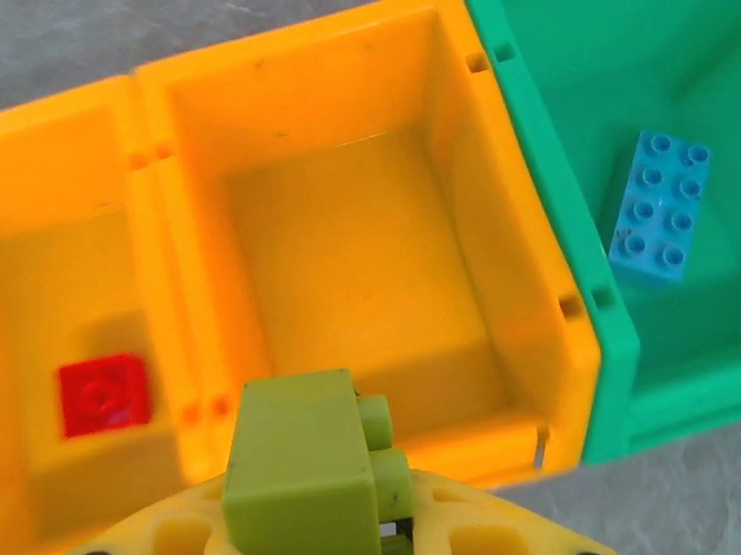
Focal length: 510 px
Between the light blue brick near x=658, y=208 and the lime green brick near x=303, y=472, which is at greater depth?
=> The light blue brick
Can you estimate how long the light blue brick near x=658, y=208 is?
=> Around 6.7 centimeters
